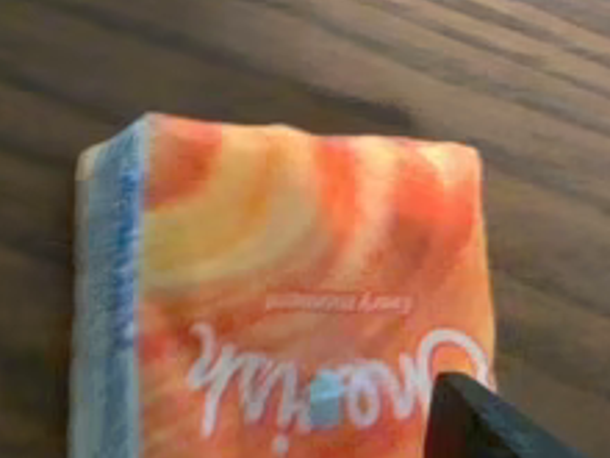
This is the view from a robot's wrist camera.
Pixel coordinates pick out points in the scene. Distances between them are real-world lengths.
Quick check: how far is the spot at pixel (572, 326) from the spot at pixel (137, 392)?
3.6 inches
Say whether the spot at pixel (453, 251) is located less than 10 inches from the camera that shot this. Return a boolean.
true
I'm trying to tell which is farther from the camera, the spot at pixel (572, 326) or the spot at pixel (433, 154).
the spot at pixel (572, 326)
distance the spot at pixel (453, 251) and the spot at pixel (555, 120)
2.3 inches
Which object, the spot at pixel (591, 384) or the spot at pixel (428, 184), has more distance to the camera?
the spot at pixel (591, 384)
